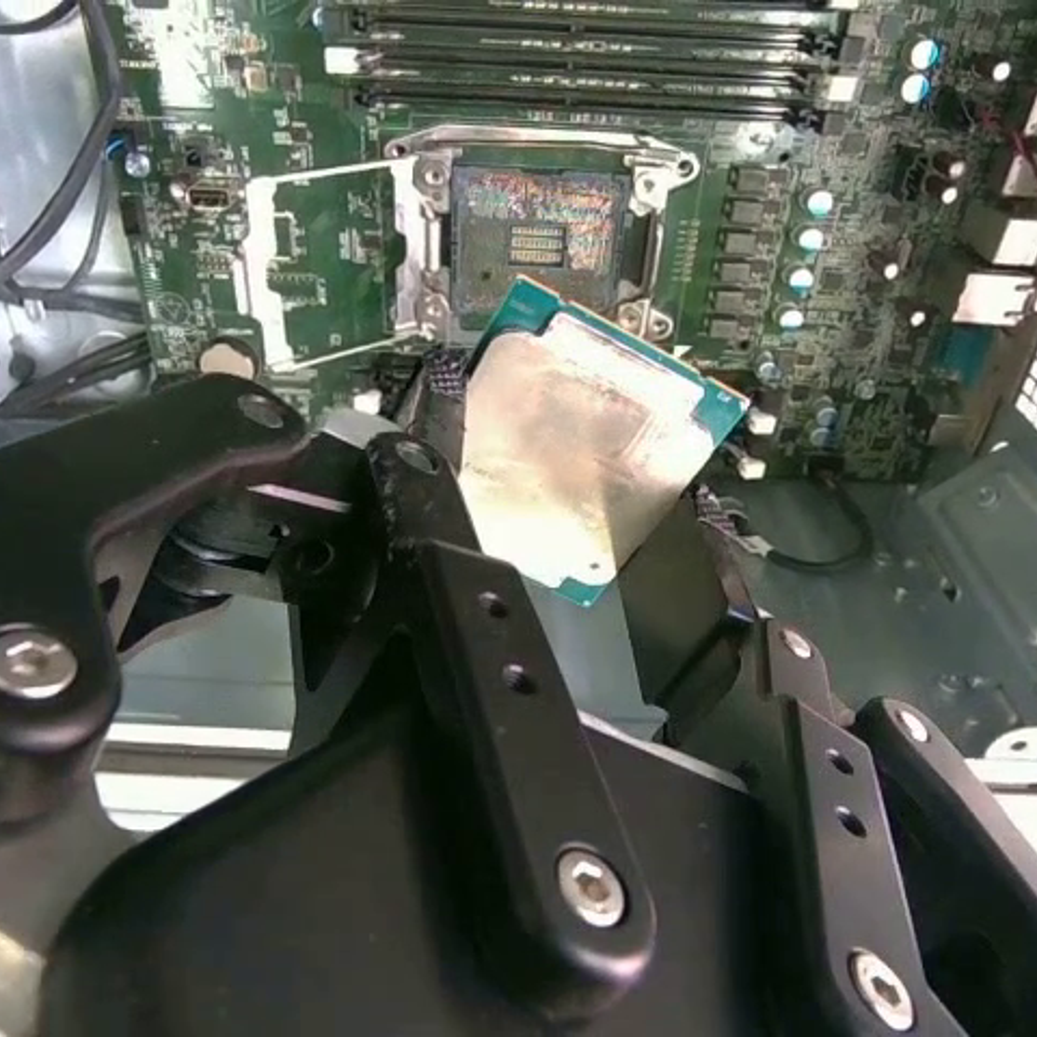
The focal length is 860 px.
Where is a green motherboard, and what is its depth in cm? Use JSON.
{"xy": [746, 178], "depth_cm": 27.8}
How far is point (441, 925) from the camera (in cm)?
6.3
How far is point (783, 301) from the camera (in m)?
0.305
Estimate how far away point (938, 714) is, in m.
0.248
